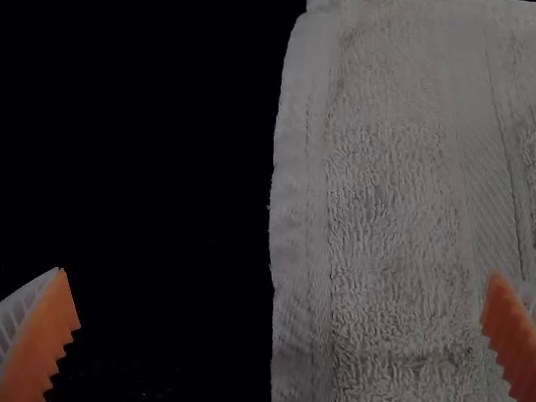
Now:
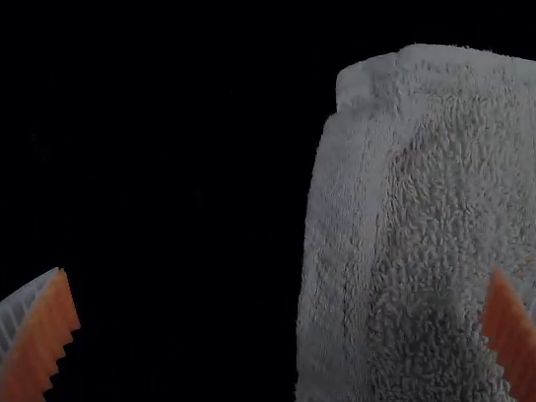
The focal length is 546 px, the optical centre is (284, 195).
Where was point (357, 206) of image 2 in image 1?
[315, 65]
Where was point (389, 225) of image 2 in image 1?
[337, 76]
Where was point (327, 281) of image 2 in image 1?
[293, 109]
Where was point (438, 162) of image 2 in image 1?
[372, 41]
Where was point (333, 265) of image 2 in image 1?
[298, 100]
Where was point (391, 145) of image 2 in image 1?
[339, 30]
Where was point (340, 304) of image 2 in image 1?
[302, 124]
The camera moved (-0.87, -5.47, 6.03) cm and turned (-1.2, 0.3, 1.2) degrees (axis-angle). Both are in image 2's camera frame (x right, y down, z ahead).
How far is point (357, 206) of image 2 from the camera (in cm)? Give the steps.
Same point in image 1: (315, 65)
Lens distortion: small
Without the rotation = (315, 65) rotated by (1.2, -0.3, -1.2) degrees = (309, 52)
Disparity in y = 52 - 206 = -154 px
Pixels from centre = 52 - 195 = -143 px
Depth = (focal length * move down - pixels from centre * move ahead) / disparity = (546 * (-5.47) - (-143) * 6.03) / (-154) = (-2986.62 - (-862.29)) / (-154) = -2124.33 / (-154) = 13.8 cm
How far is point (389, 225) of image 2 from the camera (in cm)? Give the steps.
Same point in image 1: (337, 76)
Lens distortion: small
Without the rotation = (337, 76) rotated by (1.2, -0.3, -1.2) degrees = (332, 63)
Disparity in y = 63 - 225 = -162 px
Pixels from centre = 63 - 195 = -132 px
Depth = (focal length * move down - pixels from centre * move ahead) / disparity = (546 * (-5.47) - (-132) * 6.03) / (-162) = (-2986.62 - (-795.96)) / (-162) = -2190.66 / (-162) = 13.5 cm
